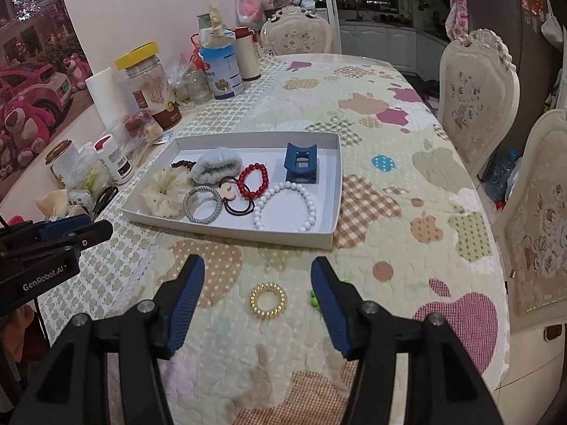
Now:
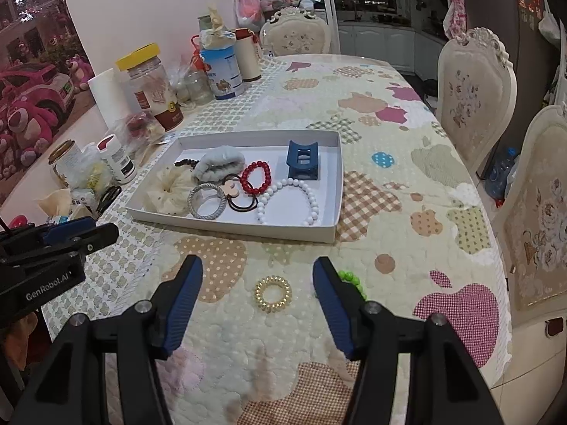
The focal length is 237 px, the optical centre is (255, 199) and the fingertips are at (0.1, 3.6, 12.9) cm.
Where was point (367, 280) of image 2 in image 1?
[364, 288]
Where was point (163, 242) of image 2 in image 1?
[158, 245]
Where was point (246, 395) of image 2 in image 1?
[240, 403]
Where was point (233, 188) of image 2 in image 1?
[229, 191]
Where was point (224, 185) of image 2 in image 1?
[220, 188]
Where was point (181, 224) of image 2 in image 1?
[177, 227]
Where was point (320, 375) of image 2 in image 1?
[314, 384]
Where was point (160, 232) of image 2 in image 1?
[156, 234]
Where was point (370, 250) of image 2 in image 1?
[368, 257]
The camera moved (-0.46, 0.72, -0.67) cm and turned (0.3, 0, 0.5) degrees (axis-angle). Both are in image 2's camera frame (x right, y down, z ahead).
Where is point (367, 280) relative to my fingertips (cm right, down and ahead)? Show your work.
Same point in image 1: (364, 288)
Lens distortion: too large to triangulate
Depth ≈ 23.0 cm
Right of the camera ≈ 12.4 cm
Down from the camera ≈ 8.9 cm
From the fingertips = (right, down, depth) − fingertips = (12.4, 8.9, 23.0) − (0.1, 3.6, 12.9) = (12.3, 5.3, 10.1) cm
Between the fingers? no
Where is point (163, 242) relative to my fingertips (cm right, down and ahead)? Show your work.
Same point in image 1: (158, 245)
Lens distortion: small
Without the rotation = (158, 245) rotated by (-0.3, 0, -0.5) degrees = (158, 247)
Parallax in x = 158 − 163 = -5 px, too small to triangulate
Depth ≈ 33.3 cm
Right of the camera ≈ -13.8 cm
Down from the camera ≈ 6.4 cm
From the fingertips = (right, down, depth) − fingertips = (-13.8, 6.4, 33.3) − (0.1, 3.6, 12.9) = (-13.9, 2.8, 20.4) cm
Between the fingers? no
